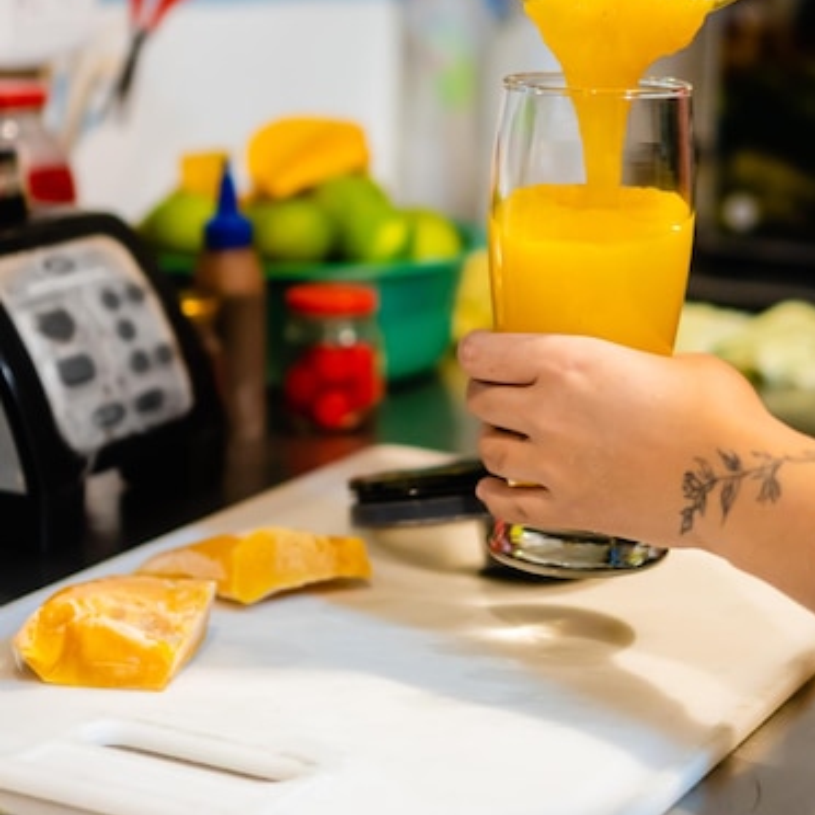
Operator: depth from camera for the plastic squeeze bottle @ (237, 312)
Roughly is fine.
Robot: 180 centimetres.
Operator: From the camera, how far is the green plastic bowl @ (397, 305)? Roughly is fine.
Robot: 195 centimetres.
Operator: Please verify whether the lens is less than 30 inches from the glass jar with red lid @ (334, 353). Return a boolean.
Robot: False
